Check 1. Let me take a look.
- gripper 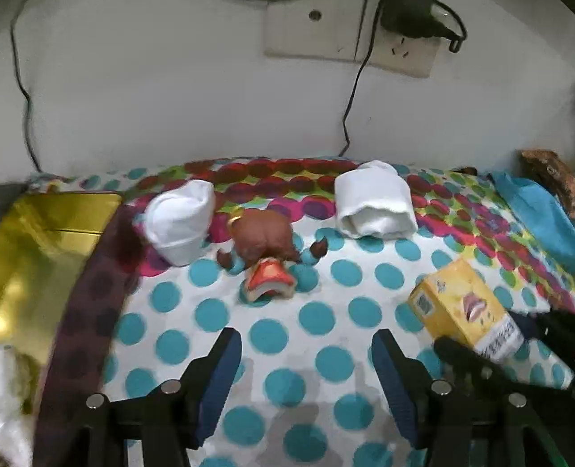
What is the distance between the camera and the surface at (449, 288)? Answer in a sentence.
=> The surface at (449, 288) sits about 15.7 cm away.
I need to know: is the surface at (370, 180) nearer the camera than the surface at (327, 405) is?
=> no
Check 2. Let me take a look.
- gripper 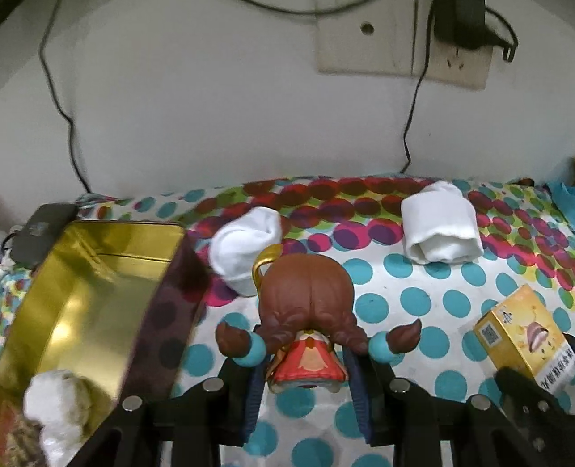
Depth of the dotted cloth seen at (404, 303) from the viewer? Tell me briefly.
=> Close to 17.9 cm.
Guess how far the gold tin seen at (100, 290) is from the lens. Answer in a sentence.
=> The depth is 20.8 cm.
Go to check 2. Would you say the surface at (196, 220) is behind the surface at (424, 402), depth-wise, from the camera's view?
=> yes
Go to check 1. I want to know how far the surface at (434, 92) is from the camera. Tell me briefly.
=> 24.3 cm or so.
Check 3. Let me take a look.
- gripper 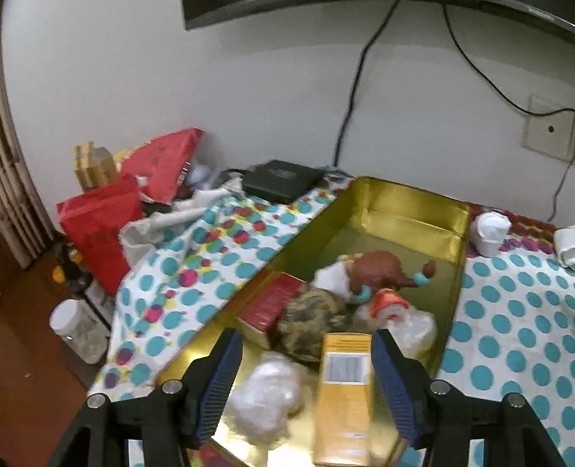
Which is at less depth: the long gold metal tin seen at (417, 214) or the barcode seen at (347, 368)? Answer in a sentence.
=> The barcode is closest.
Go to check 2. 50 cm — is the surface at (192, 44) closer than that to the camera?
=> yes
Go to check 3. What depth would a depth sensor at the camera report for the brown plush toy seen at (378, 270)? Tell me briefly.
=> Roughly 19.3 cm.
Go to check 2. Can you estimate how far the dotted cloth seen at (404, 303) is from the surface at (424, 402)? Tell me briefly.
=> Approximately 13.0 cm.
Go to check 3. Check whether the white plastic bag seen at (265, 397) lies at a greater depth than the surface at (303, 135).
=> no
